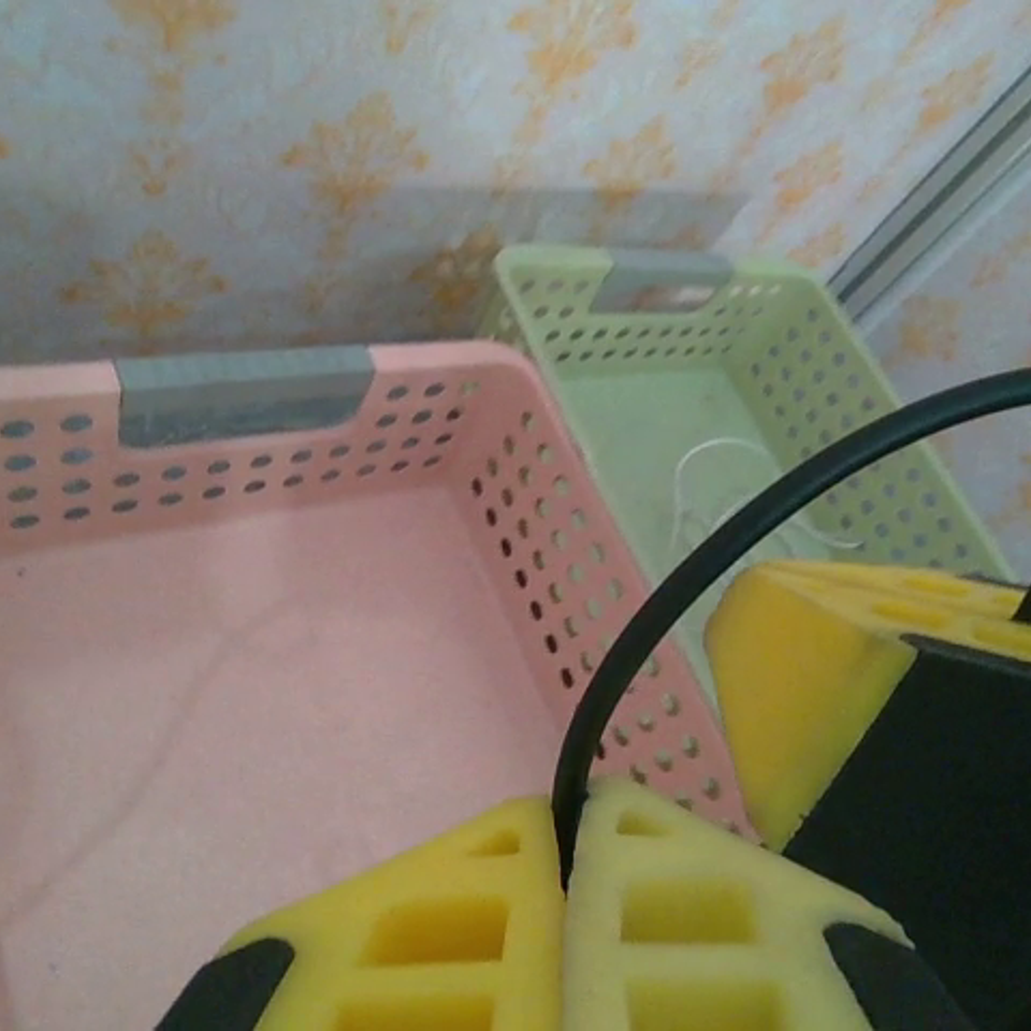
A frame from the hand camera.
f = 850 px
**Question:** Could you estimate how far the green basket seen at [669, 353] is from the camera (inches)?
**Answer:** 18.3

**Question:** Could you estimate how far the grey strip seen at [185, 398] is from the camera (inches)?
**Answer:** 10.1

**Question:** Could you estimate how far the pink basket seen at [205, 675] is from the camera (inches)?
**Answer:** 11.3

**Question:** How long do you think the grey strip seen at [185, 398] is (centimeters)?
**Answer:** 7.8

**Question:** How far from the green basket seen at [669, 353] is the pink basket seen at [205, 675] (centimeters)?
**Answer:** 29.1

